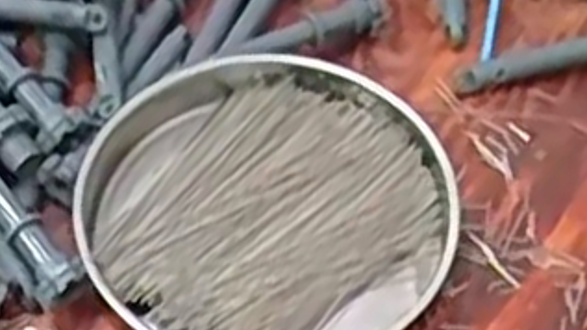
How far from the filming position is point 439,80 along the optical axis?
1.635 ft

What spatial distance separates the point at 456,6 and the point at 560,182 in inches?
3.61

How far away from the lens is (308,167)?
17.82 inches

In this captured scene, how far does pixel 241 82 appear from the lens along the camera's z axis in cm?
49.1

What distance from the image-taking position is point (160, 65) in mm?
494

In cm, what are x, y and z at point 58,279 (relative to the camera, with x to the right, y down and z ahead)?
(-8.1, 3.9, 41.9)

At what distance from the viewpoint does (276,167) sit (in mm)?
449

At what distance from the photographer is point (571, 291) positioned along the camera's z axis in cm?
44.1

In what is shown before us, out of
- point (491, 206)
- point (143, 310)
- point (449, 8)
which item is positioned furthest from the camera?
point (449, 8)

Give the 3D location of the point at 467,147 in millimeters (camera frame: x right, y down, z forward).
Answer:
(67, -7, 478)

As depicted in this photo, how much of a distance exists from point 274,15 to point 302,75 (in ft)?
0.150

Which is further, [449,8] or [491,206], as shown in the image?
[449,8]

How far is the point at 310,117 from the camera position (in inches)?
18.59

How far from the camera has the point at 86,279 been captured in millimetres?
419

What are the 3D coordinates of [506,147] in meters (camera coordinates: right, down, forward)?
(0.082, -0.007, 0.479)

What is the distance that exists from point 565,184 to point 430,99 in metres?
0.063

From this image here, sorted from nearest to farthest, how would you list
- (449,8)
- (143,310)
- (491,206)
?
1. (143,310)
2. (491,206)
3. (449,8)

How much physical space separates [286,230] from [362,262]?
0.029m

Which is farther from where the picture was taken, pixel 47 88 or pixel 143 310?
pixel 47 88

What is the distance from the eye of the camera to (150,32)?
50.3cm

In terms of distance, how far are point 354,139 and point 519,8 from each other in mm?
111

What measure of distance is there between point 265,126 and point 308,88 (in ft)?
0.106
